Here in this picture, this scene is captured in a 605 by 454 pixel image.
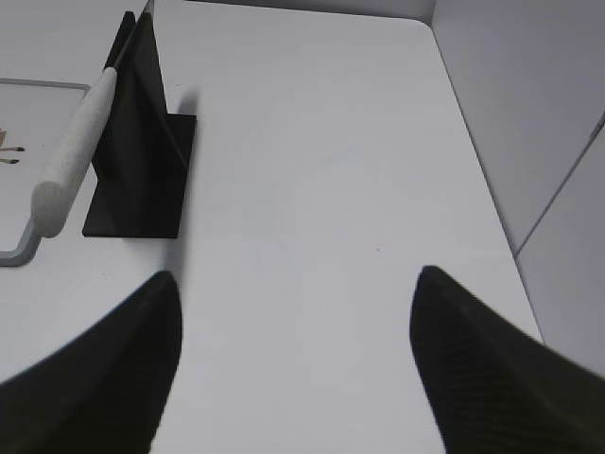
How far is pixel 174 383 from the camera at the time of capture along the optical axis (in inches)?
12.90

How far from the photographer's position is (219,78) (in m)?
0.539

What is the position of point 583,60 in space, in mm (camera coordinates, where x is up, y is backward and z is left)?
(107, -334, -200)

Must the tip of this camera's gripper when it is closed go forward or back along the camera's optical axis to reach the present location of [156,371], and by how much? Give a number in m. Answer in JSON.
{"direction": "back", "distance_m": 0.020}

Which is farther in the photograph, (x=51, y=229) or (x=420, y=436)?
(x=420, y=436)

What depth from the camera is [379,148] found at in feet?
1.624

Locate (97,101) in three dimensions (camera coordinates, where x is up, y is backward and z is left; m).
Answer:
(0.068, -0.293, 0.129)

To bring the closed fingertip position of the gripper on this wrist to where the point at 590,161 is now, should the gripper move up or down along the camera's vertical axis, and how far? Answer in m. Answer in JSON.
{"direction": "up", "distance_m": 0.059}

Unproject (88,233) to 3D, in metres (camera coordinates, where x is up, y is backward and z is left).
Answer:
(-0.020, -0.391, 0.181)

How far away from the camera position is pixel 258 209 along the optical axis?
42.9 cm

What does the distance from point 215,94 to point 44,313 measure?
28.5 cm

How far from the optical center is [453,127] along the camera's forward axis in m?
0.528

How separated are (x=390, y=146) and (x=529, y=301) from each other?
0.203m

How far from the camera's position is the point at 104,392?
7.6cm

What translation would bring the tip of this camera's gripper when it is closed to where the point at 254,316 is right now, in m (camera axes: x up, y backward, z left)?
(-0.058, -0.243, 0.038)

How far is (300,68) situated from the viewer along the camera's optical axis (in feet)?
1.860

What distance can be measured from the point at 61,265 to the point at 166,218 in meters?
0.089

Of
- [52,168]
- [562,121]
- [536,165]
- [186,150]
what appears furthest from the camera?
[186,150]

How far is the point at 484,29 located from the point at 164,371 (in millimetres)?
500

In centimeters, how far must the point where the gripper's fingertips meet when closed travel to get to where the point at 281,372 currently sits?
23.9

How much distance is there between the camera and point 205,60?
558 millimetres

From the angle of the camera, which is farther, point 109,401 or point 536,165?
point 536,165

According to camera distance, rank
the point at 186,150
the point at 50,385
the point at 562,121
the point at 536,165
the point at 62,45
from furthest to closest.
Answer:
1. the point at 62,45
2. the point at 186,150
3. the point at 536,165
4. the point at 562,121
5. the point at 50,385

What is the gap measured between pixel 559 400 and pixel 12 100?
54.2 centimetres

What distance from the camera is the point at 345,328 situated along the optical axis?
1.201ft

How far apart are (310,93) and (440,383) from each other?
47.0 cm
